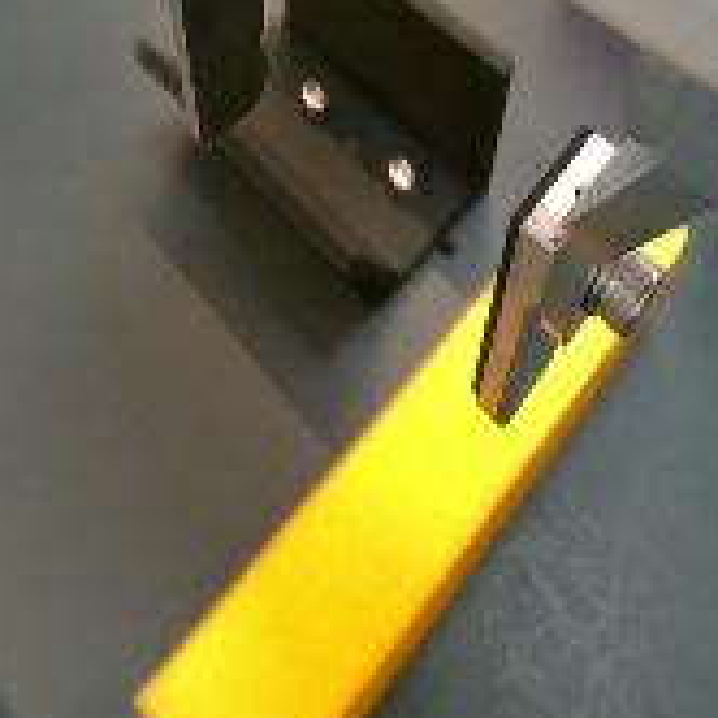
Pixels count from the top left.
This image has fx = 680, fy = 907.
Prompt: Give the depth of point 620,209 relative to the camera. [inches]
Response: approximately 4 in

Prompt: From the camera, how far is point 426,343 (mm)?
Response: approximately 254 mm

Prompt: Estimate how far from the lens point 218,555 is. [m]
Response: approximately 0.22 m

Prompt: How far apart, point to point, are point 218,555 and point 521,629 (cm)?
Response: approximately 10 cm

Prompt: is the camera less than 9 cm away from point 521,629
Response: nope

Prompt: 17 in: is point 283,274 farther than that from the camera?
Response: nope

